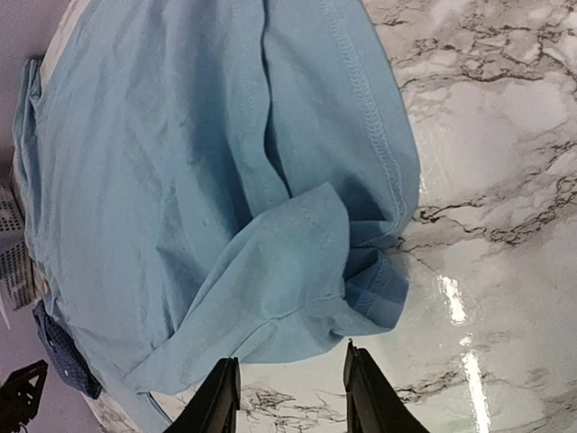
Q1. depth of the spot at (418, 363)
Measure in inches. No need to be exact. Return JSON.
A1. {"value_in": 6}

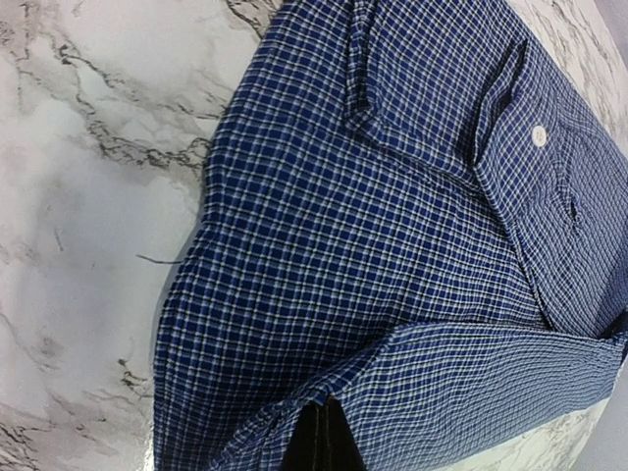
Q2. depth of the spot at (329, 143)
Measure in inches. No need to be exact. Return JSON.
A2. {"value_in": 5}

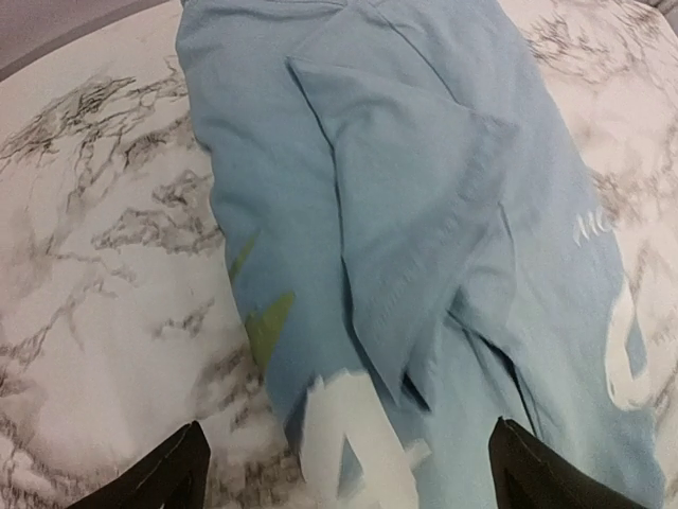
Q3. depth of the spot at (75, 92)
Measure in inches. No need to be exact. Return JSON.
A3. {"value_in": 6}

